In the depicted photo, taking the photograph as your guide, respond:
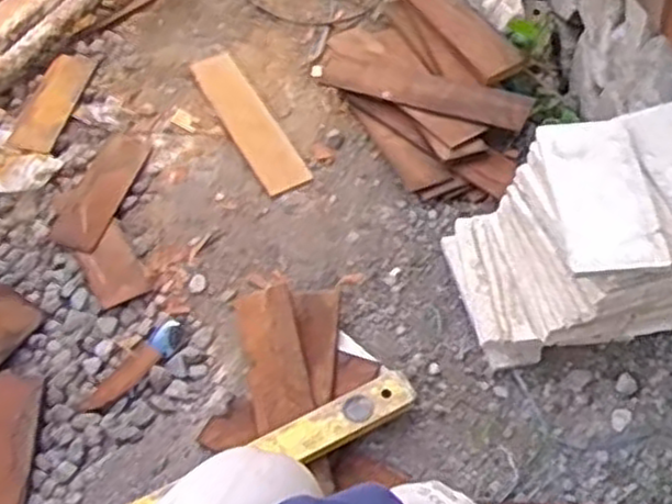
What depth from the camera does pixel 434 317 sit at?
113.2 cm

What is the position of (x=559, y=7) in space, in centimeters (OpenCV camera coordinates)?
(39.9, -43.7, 145.8)

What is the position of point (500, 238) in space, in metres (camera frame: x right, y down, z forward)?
(0.222, -0.018, 1.098)

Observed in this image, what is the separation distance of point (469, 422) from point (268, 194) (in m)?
0.498

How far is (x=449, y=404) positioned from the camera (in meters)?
1.056

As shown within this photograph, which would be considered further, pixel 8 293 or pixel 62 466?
pixel 8 293

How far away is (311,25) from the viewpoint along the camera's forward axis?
5.089 feet

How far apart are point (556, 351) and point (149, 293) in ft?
1.965

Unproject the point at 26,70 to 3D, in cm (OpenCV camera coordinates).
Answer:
(-58.9, -34.5, 153.0)

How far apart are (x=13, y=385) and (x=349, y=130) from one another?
2.182 feet

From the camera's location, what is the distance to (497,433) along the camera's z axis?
3.387 ft

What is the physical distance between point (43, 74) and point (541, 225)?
104.7 centimetres

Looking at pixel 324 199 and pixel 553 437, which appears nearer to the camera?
pixel 553 437

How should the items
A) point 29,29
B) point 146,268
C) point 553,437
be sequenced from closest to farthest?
point 553,437 → point 146,268 → point 29,29

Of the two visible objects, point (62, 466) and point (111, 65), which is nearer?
point (62, 466)

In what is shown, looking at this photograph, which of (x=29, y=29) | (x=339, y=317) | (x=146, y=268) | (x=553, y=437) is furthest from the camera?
(x=29, y=29)

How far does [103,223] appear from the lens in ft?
4.266

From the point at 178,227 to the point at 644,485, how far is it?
77.3cm

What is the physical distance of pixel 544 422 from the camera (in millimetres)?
1034

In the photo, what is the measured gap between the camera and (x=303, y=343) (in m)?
1.093

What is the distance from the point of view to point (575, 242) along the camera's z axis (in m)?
0.853

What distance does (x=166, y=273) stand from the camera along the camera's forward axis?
4.101ft

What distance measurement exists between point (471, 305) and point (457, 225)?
130 millimetres
